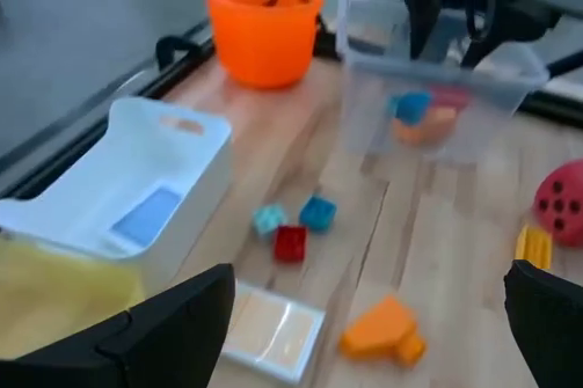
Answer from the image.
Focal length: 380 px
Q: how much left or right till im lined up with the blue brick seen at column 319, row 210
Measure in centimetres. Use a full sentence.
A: The TCP must translate sideways to align with the blue brick seen at column 319, row 210, by 2.7 cm to the left.
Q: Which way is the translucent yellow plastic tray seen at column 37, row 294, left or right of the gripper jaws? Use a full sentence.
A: Aligning the TCP with the translucent yellow plastic tray seen at column 37, row 294 requires a shift to the left.
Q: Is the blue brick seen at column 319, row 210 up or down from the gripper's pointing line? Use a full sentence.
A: To aim directly at the blue brick seen at column 319, row 210, the end effector must shift, in its own frame, down.
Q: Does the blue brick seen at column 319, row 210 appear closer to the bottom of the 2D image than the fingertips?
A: No.
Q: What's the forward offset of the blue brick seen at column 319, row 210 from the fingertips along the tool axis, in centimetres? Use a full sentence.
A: Depth-wise, along the approach, the blue brick seen at column 319, row 210 lies in front of the fingers by 30.4 cm.
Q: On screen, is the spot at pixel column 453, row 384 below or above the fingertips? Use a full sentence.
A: The spot at pixel column 453, row 384 appears below the fingertips in the image.
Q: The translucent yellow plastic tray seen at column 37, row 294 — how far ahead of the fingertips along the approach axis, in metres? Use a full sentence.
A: Measured along the approach axis, the fingertips are short of the translucent yellow plastic tray seen at column 37, row 294 by 0.194 m.
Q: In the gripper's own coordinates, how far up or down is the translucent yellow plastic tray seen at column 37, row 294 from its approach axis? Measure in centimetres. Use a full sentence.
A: The gripper's vertical error to the translucent yellow plastic tray seen at column 37, row 294, expressed in its own frame, is 13.0 cm down.
